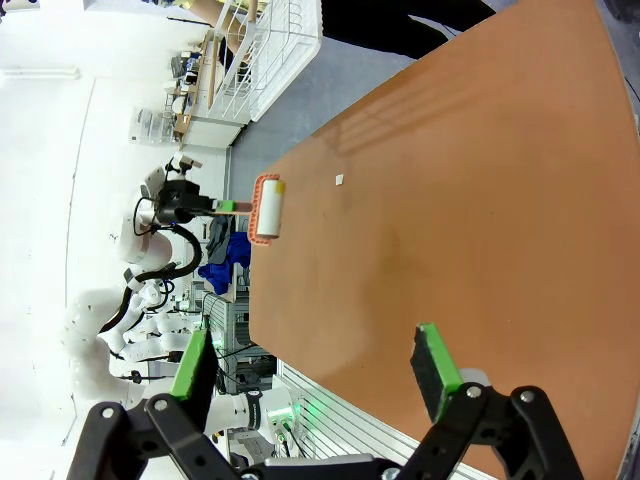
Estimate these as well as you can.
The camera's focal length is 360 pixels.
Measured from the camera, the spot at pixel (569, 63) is thirty centimetres away.
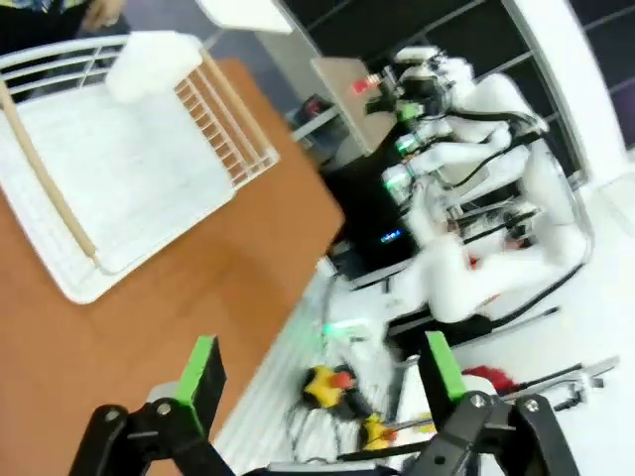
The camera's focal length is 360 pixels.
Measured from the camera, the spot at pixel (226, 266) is sixty-three centimetres away.
